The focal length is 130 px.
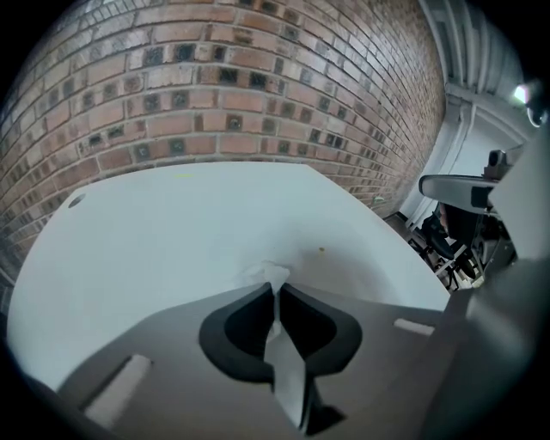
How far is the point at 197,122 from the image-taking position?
9.94 inches

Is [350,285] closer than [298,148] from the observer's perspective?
Yes

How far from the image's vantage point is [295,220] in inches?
7.65

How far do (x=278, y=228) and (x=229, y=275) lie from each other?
8.9cm

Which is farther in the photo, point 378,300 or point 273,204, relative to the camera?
point 273,204

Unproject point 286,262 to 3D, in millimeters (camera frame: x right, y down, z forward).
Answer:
(13, 47, 137)

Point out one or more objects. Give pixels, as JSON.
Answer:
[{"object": "tissue", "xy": [273, 277]}]

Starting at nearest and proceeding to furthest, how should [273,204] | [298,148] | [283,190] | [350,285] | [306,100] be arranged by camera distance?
[350,285]
[273,204]
[283,190]
[306,100]
[298,148]

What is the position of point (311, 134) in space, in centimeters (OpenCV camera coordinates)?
(13.3, -30.6, 40.5)

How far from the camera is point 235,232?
0.514 ft

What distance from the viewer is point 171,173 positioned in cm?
24.8

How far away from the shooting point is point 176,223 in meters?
0.15

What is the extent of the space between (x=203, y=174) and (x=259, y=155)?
19.8 centimetres

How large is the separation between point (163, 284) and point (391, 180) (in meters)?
1.60

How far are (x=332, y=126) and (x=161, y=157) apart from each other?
1.891ft

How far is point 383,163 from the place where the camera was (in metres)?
0.73

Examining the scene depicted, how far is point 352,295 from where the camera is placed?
0.12 m

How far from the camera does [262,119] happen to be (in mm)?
316
